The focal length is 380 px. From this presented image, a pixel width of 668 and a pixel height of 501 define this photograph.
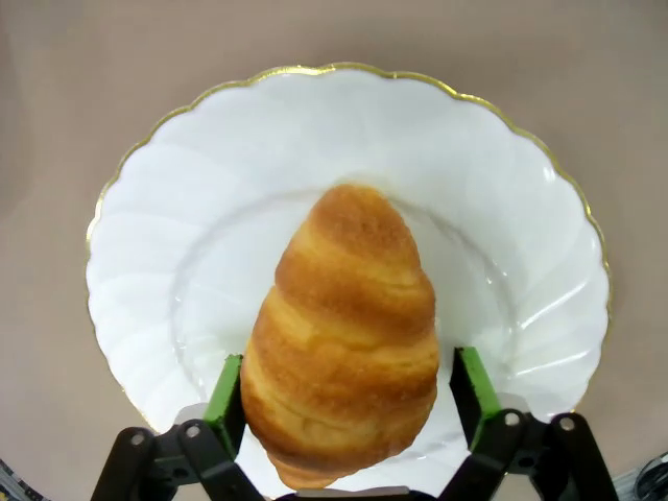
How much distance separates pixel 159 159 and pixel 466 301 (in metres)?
0.116

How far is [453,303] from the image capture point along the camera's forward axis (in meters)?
0.130

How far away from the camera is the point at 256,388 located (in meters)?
0.114

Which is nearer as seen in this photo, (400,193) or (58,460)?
(400,193)

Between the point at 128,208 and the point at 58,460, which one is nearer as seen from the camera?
the point at 128,208

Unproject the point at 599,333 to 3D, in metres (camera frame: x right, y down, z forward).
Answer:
(0.104, 0.029, 0.120)

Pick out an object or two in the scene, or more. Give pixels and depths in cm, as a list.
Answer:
- bread (344, 334): 10.3 cm
- white scalloped plate (314, 146): 10.8 cm

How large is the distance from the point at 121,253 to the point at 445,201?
11.9 cm

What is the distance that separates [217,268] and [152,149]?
0.159ft

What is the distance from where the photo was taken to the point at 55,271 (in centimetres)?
15.6

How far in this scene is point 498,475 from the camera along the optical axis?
3.13 inches

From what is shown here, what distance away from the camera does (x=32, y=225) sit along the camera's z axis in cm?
14.6

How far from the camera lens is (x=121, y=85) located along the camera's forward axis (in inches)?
4.51

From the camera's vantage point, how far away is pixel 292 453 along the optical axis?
0.112m

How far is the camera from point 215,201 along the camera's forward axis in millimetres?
120

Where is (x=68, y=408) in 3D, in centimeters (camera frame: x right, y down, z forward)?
(-19.4, 11.0, 21.1)

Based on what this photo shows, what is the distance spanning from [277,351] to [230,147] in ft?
0.207

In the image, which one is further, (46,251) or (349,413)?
(46,251)
